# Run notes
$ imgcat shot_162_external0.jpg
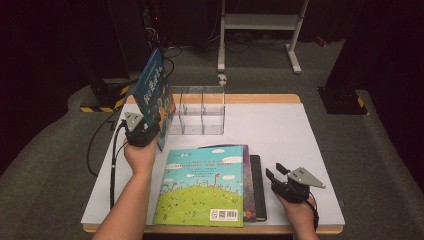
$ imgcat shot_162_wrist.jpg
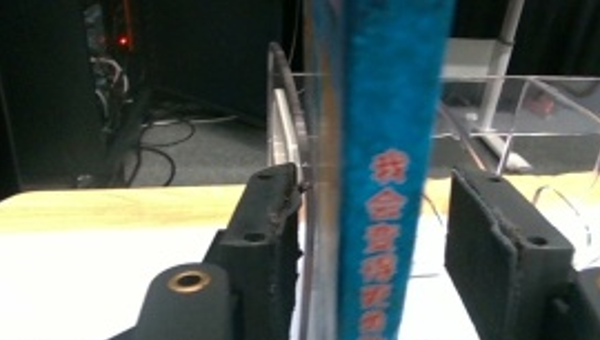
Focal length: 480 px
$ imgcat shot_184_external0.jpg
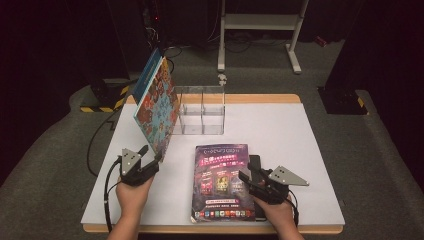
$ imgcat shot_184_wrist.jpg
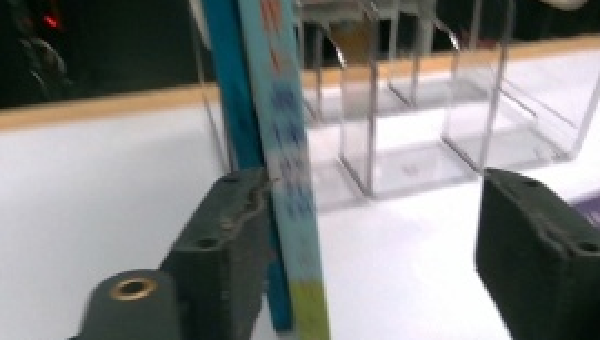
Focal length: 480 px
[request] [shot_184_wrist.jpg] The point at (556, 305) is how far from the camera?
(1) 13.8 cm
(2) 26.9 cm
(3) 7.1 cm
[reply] (3) 7.1 cm
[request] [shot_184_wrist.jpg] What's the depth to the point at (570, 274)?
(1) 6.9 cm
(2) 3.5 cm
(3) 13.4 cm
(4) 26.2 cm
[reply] (1) 6.9 cm
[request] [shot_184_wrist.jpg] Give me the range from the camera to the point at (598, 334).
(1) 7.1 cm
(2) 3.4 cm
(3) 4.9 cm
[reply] (1) 7.1 cm
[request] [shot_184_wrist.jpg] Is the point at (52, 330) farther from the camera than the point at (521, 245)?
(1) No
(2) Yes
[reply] (2) Yes
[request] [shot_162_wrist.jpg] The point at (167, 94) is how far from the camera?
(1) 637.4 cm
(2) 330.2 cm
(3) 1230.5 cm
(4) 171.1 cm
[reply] (4) 171.1 cm
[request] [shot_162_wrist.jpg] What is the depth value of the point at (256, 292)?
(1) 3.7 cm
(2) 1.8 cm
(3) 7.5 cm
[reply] (3) 7.5 cm
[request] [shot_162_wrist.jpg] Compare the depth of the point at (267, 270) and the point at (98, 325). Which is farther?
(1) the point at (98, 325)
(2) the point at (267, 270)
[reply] (1) the point at (98, 325)
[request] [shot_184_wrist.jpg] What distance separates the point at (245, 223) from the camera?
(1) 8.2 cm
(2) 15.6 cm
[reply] (1) 8.2 cm
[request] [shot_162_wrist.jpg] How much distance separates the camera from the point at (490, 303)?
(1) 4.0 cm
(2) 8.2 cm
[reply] (2) 8.2 cm
